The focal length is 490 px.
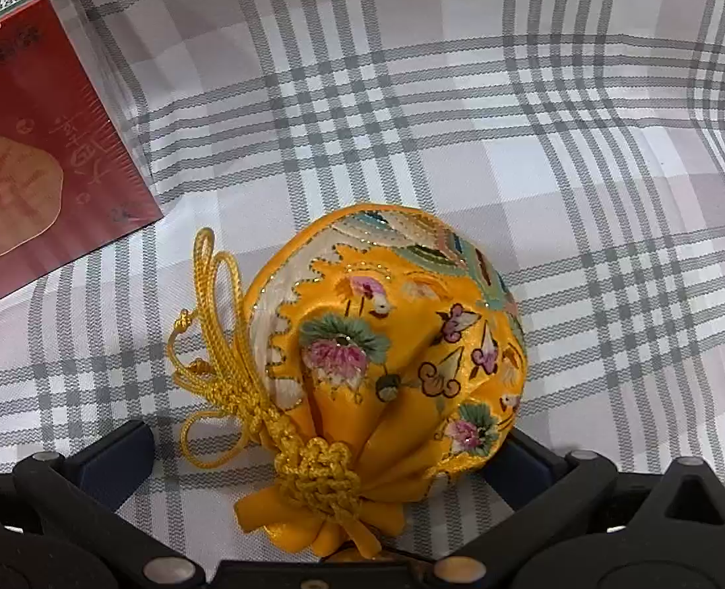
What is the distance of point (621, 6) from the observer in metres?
0.15

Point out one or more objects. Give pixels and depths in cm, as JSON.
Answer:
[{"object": "yellow embroidered drawstring pouch", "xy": [385, 356], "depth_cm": 9.9}]

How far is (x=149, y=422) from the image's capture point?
0.13 m

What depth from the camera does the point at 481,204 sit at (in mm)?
163

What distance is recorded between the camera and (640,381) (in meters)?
0.15

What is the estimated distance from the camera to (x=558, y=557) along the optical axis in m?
0.06

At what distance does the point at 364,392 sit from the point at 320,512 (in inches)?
1.19

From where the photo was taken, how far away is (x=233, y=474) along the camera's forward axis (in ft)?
0.43

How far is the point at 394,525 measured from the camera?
4.35 inches

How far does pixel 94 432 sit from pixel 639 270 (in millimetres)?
192

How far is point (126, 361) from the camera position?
0.14 meters

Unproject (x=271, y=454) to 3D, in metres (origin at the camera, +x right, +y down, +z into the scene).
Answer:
(-0.025, 0.045, 0.133)

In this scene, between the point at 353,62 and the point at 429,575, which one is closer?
the point at 429,575

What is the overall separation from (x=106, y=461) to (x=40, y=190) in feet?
0.25

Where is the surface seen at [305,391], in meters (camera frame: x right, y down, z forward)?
(-0.012, 0.021, 0.104)

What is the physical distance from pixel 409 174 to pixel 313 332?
0.09 m

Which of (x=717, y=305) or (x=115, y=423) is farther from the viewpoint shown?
(x=717, y=305)

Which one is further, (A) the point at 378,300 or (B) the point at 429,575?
(A) the point at 378,300
